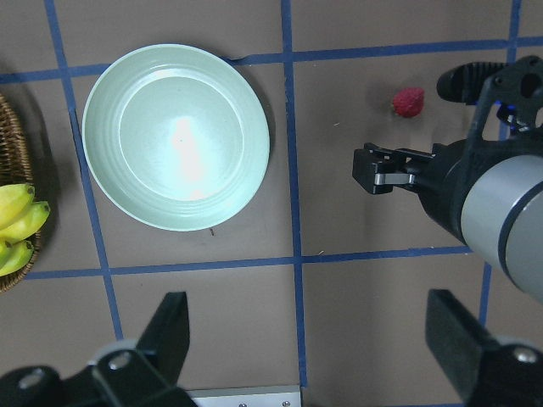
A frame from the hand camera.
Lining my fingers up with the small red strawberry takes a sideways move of 11.7 cm right.
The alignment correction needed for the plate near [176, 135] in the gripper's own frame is 13.0 cm left and 5.3 cm up.
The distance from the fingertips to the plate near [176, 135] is 32.3 cm.
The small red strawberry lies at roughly 41.0 cm from the camera.
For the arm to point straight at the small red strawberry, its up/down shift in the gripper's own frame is 8.8 cm up.
